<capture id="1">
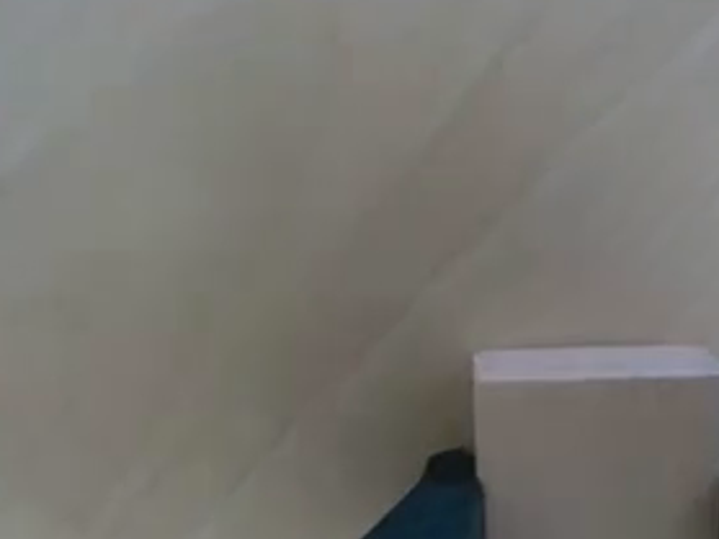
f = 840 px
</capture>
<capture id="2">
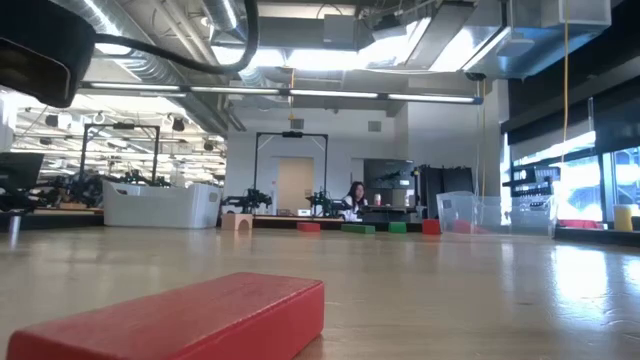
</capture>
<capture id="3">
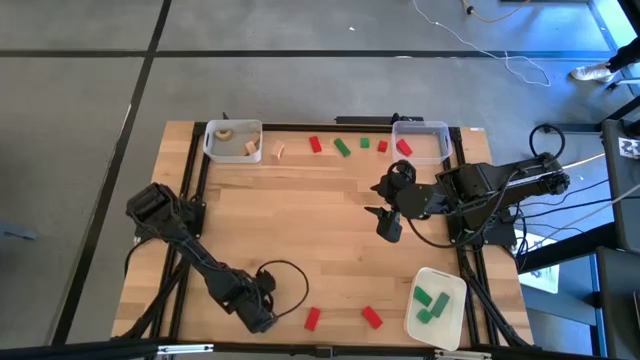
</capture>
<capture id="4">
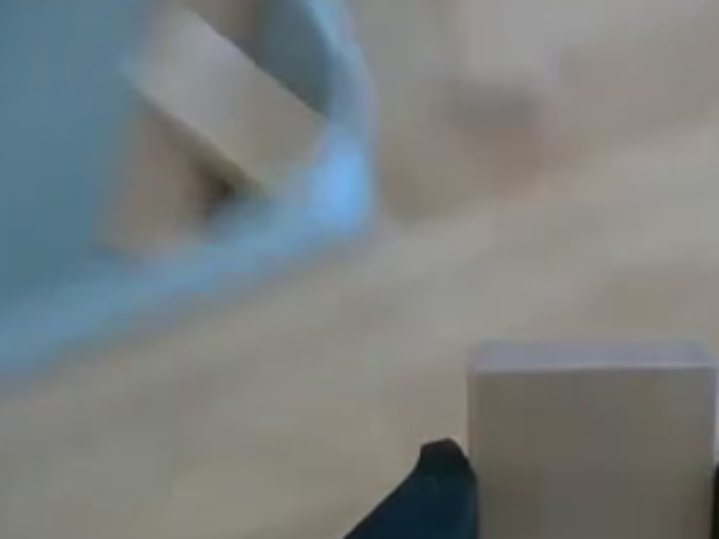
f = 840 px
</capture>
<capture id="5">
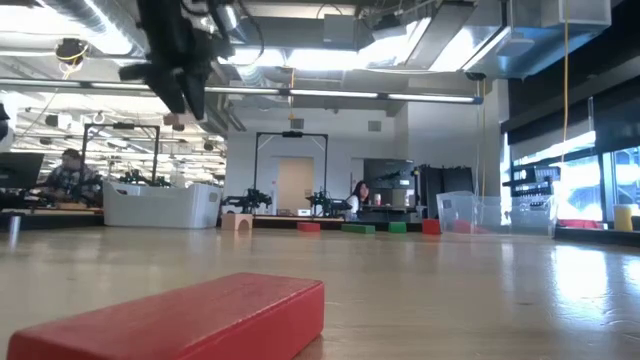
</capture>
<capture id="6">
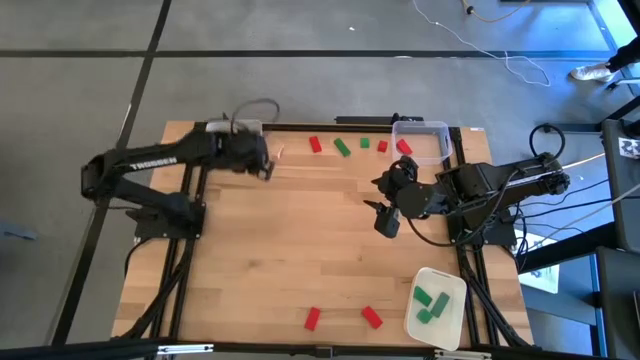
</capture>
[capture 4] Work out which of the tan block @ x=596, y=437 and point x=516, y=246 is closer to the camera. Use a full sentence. Between the tan block @ x=596, y=437 and point x=516, y=246, the one closer to the camera is the tan block @ x=596, y=437.
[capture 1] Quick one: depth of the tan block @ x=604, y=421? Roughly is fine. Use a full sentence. Along the camera's viewing axis, the tan block @ x=604, y=421 is 0.10 meters out.
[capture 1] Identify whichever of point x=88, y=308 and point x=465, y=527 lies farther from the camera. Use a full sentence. Depth comparison of point x=88, y=308 and point x=465, y=527: the farther is point x=88, y=308.
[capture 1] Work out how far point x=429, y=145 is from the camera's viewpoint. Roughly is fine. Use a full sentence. The distance from the camera to point x=429, y=145 comes out to 0.10 meters.
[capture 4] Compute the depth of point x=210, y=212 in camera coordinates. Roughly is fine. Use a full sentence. Along the camera's viewing axis, point x=210, y=212 is 0.29 meters out.
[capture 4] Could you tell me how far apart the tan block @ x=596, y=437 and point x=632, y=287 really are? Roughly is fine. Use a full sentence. The vector from the tan block @ x=596, y=437 to point x=632, y=287 has a length of 0.19 meters.
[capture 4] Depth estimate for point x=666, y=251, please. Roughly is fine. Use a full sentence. Point x=666, y=251 lies at roughly 0.28 meters from the camera.
